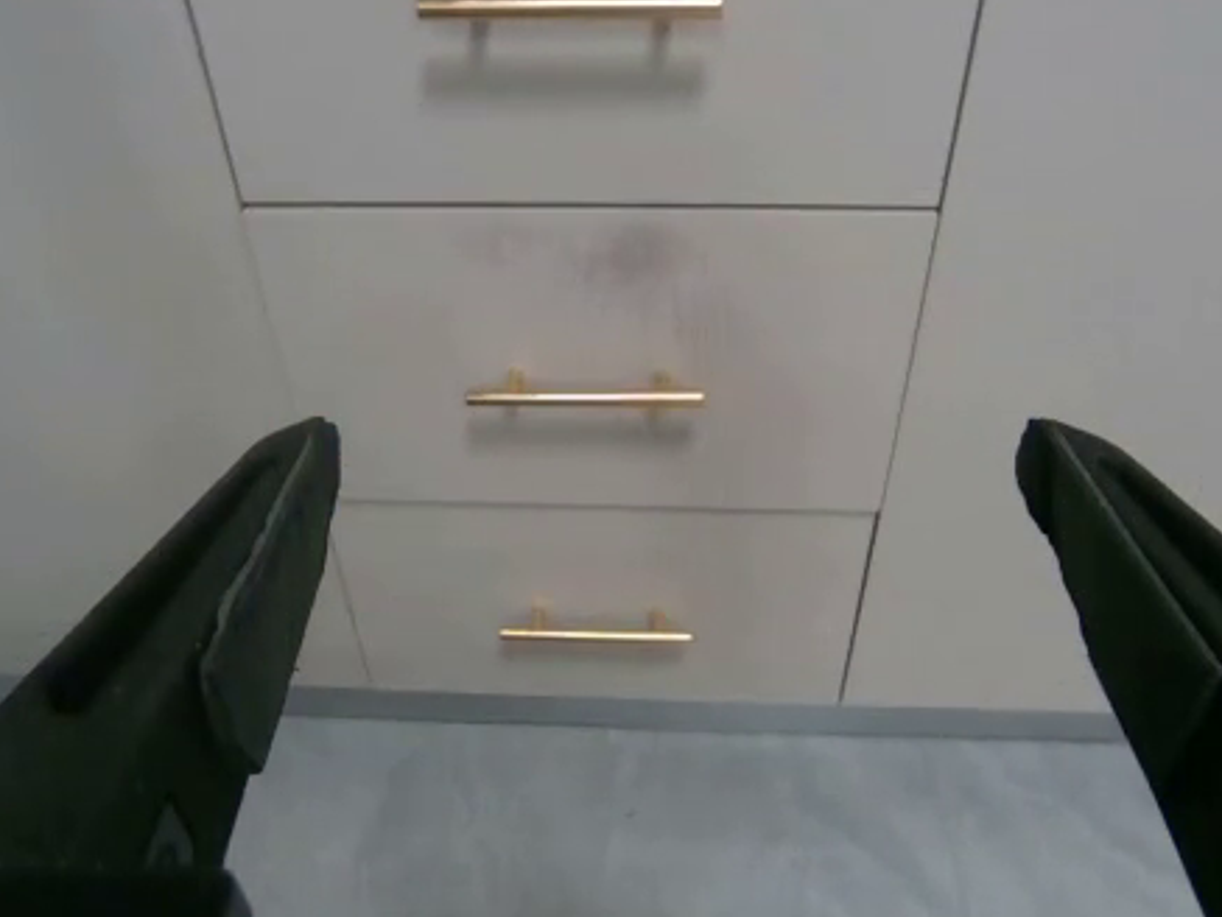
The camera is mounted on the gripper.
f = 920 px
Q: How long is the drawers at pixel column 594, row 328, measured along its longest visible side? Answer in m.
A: 0.399
